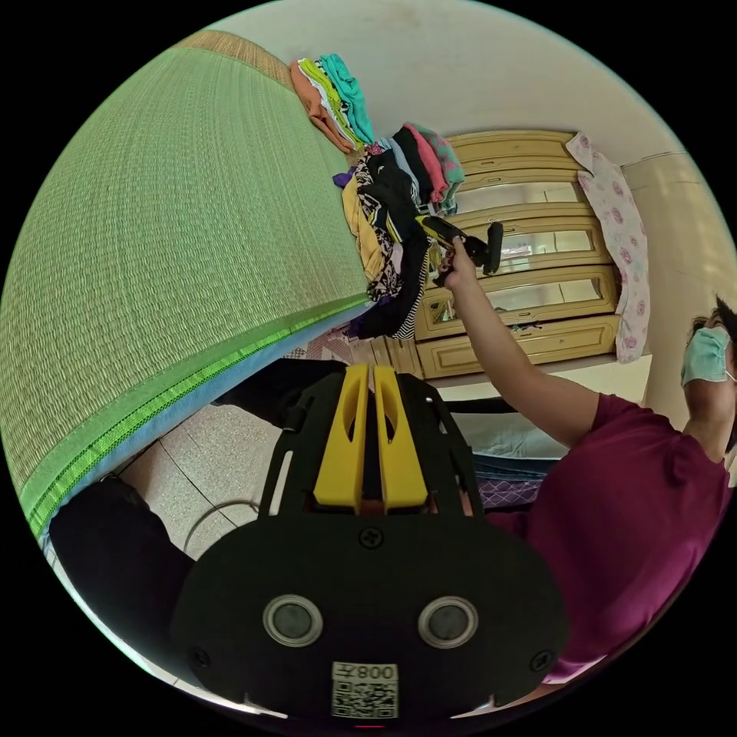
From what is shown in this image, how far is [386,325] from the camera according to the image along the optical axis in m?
0.68

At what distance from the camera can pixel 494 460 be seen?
25.47 inches

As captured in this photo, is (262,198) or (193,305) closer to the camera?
(193,305)

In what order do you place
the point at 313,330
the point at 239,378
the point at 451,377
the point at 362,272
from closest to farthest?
the point at 239,378 < the point at 313,330 < the point at 362,272 < the point at 451,377

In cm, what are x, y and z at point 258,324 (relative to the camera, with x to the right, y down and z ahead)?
(-12.3, -5.6, 21.3)

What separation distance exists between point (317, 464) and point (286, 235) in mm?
324

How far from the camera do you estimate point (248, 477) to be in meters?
0.69

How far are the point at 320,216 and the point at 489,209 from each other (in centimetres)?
132.9

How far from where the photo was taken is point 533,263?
3.563 ft

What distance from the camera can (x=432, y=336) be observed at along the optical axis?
4.947 ft

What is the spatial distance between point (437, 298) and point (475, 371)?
0.62 metres

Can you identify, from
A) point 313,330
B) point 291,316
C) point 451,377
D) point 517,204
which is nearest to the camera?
point 291,316

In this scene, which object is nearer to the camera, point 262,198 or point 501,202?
point 262,198

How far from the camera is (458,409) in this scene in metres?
0.93

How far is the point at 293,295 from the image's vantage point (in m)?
0.27

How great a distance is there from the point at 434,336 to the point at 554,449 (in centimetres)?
109.4

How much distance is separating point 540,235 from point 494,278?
475mm

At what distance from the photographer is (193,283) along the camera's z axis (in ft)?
0.48

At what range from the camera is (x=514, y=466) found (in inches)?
23.70

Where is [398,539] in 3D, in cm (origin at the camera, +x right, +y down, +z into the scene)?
(0.7, 4.3, 4.6)

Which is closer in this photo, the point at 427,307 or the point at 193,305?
the point at 193,305

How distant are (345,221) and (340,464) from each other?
1.840 feet

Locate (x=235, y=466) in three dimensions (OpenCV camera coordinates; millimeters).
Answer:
(-495, 330, 651)
